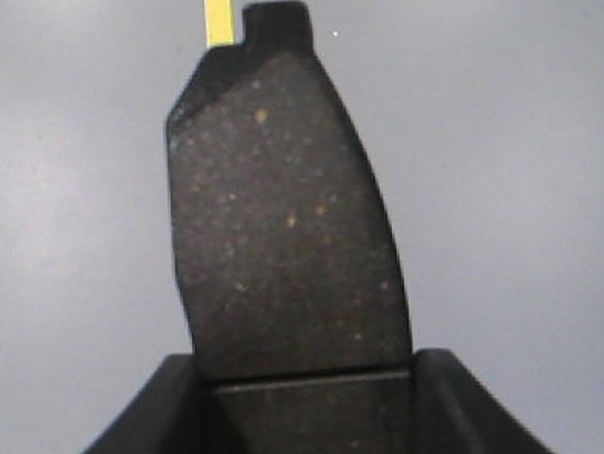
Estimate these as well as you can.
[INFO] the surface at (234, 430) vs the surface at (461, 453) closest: The surface at (461, 453)
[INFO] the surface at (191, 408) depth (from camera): 106 mm
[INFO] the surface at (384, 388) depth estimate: 113 mm
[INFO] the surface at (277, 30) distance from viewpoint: 118 mm
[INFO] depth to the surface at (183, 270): 113 mm
